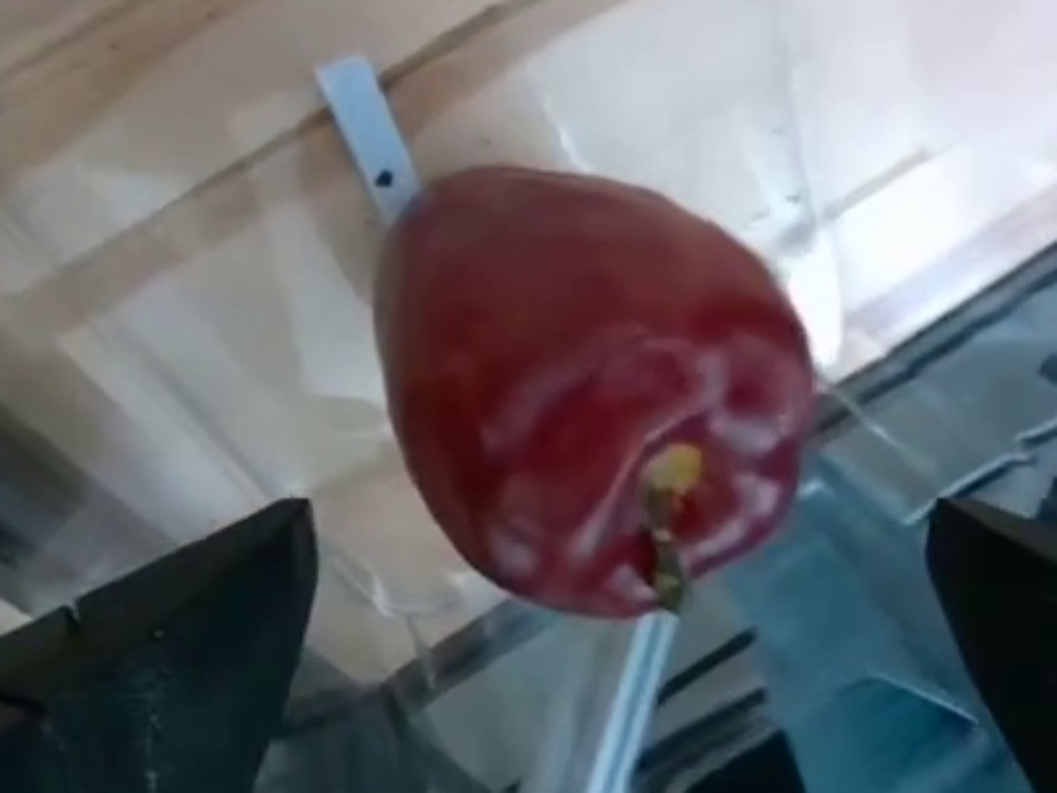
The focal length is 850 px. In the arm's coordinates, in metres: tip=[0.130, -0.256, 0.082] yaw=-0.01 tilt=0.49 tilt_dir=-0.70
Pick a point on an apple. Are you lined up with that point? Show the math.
Apple: pixel (593, 389)
Spot straight below the gripper: (616, 523)
Gap right in the image ≈ -0.001 m
Gap up in the image ≈ 0.019 m
Image right, in the arm's axes = (cos(yaw), sin(yaw)) = (cos(-0.01), sin(-0.01)) = (1.000, -0.010)
Image up, in the arm's axes = (-sin(yaw), cos(yaw)) = (0.010, 1.000)
Move = gap right × image right + gap up × image up = -0.001 × (1.000, -0.010) + 0.019 × (0.010, 1.000) = (-0.001, 0.019) m
Target = tip + move = (0.130, -0.256) + (-0.001, 0.019) = (0.129, -0.237) m
Length of the move = √((-0.001)² + 0.019²) = 0.019 m
Lined up (within 0.02 m)? 0.019 < 0.02, so yes
